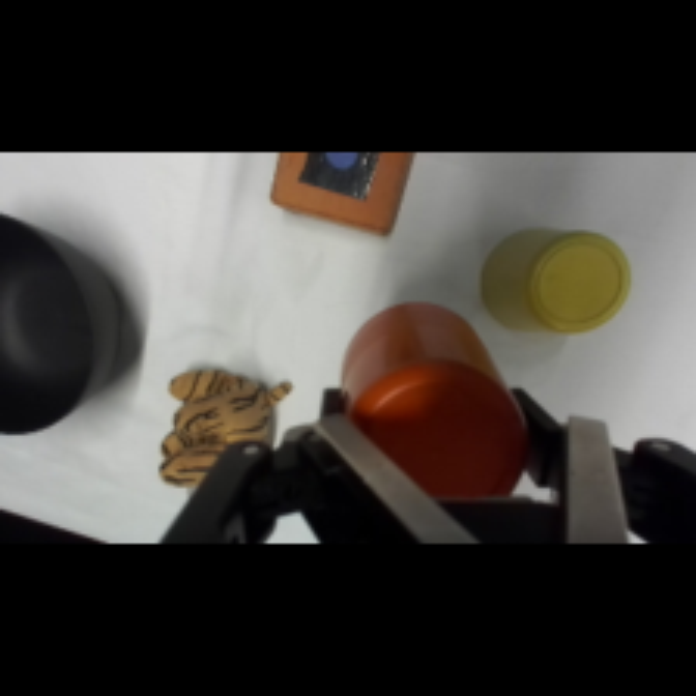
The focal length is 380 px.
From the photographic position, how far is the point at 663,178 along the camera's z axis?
10.48 inches

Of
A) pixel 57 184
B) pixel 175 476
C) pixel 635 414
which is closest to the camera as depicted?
pixel 175 476

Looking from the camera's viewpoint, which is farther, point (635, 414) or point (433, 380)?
point (635, 414)

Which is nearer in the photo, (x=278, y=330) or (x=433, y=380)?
(x=433, y=380)

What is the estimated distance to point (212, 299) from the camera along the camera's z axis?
0.327 meters

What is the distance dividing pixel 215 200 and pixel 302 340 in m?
0.136

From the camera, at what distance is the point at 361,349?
0.152m

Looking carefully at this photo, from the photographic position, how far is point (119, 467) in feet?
1.223

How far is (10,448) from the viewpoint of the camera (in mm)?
386

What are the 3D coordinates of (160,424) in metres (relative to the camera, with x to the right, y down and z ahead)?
(-0.180, 0.068, 0.357)

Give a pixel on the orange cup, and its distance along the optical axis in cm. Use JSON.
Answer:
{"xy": [427, 405], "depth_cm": 12.0}

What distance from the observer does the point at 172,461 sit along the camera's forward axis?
27.1 cm

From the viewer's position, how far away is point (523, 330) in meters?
0.272

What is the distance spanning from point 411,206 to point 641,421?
24.9 centimetres

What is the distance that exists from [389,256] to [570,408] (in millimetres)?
191

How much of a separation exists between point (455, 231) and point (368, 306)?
89mm

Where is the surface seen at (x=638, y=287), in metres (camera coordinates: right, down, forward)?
(0.216, -0.049, 0.281)

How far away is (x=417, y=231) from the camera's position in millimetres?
295
